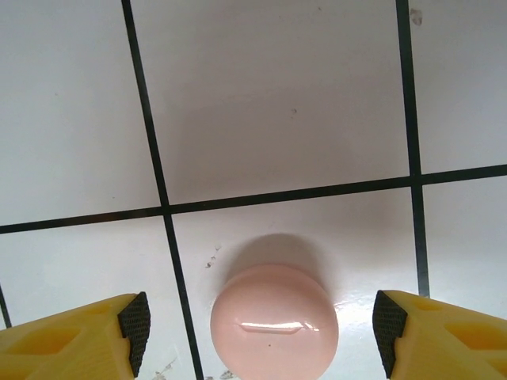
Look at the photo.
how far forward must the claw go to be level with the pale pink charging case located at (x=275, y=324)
0.011 m.
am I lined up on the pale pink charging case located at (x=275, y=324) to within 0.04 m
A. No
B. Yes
B
